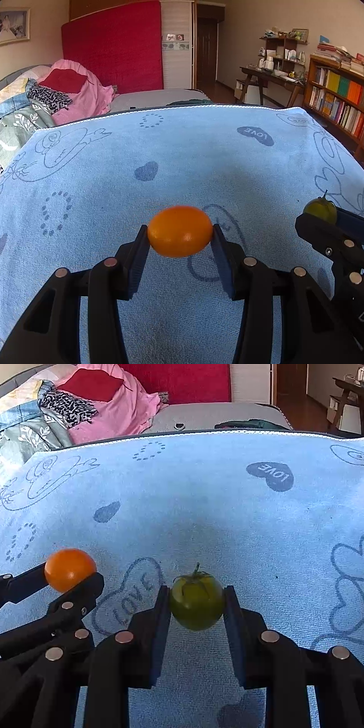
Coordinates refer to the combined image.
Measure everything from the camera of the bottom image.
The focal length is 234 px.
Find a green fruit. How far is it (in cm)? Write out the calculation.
Pixel: (196, 601)
Edges: (173, 615), (221, 584)
Span in pixels = sqrt((221 - 173)^2 + (615 - 584)^2) = 57 px
True span: about 2.8 cm
Distance = focal length * true span / span in pixels = 234 * 2.8 / 57 = 11.5 cm
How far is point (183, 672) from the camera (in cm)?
14.4
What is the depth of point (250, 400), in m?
2.82
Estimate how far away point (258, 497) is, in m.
0.26
